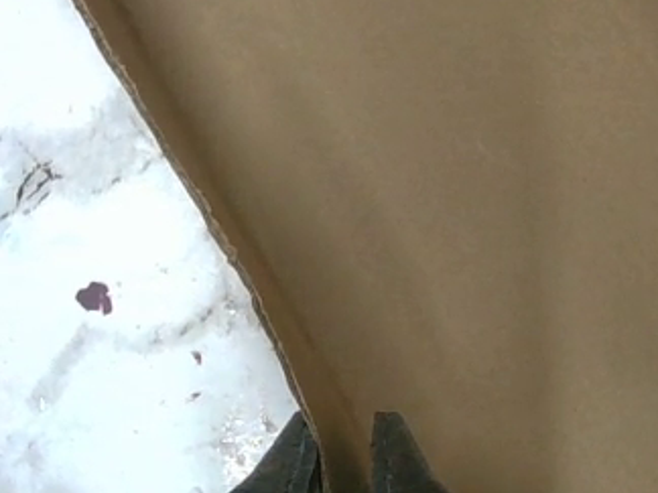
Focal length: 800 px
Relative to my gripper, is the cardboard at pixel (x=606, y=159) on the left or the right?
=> right
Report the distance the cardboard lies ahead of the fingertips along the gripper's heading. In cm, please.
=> 5.2 cm
